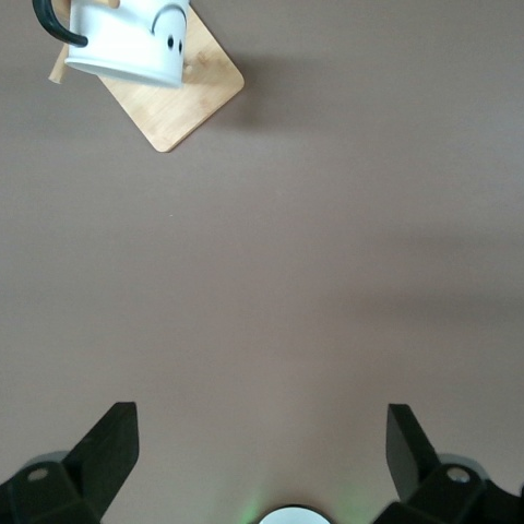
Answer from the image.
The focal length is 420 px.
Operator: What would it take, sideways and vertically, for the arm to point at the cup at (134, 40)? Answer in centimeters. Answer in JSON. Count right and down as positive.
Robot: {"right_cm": -10.8, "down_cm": -22.0}
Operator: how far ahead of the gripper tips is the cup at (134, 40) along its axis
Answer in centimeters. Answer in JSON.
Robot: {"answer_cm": 17.6}
